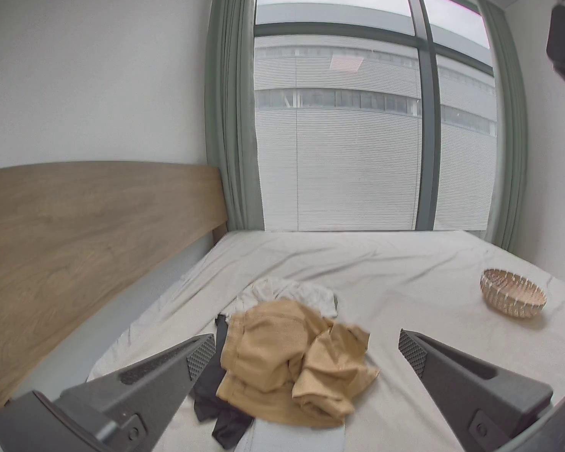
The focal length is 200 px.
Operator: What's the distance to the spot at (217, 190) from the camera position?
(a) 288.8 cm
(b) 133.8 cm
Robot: b
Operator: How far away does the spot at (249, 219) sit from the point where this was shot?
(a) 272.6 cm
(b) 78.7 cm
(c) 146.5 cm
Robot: c
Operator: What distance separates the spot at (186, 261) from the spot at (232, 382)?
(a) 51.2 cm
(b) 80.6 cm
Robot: b
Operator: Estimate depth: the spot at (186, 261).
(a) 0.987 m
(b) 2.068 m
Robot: a
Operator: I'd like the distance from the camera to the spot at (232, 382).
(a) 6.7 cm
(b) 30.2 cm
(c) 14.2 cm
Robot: b
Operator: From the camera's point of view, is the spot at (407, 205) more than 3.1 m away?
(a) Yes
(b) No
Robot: b
